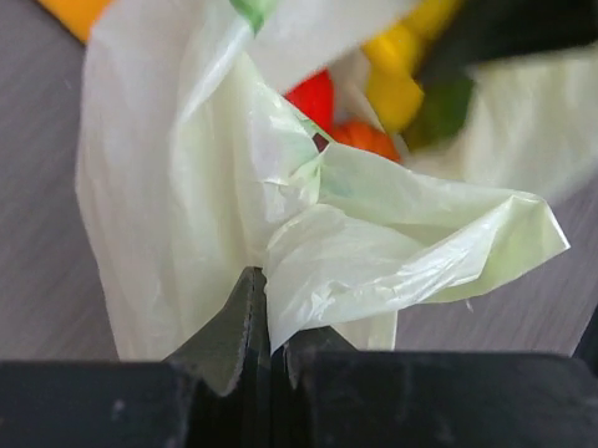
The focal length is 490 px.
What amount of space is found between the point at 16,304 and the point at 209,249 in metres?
0.223

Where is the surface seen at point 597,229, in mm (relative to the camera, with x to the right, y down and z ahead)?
(264, 5, 440)

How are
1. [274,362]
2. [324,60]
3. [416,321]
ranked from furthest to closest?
1. [416,321]
2. [324,60]
3. [274,362]

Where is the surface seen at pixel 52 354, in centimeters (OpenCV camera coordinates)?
(-15.7, 8.3, 30.5)

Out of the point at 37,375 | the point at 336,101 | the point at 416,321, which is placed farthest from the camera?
the point at 416,321

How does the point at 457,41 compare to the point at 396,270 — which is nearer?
the point at 396,270

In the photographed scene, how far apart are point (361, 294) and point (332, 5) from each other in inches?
5.01

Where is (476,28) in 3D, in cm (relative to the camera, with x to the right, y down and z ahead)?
(7.2, -7.9, 19.9)

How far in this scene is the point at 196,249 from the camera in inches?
5.90

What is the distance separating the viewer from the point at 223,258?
150 millimetres

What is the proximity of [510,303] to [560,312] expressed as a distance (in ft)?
0.158

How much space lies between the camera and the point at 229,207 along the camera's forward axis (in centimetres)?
14.9

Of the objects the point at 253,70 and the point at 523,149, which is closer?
the point at 253,70

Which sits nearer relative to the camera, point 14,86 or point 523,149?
point 523,149

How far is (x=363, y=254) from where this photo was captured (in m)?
0.122

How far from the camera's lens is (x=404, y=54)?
0.217m

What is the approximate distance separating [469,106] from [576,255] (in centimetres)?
25.3

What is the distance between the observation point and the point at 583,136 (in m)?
0.246

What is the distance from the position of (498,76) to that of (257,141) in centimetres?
16.2

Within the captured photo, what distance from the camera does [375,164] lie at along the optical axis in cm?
15.5

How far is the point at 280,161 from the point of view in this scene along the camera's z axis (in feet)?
0.458

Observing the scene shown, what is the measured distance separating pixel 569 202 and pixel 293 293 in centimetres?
40.9

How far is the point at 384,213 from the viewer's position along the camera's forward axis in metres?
0.156
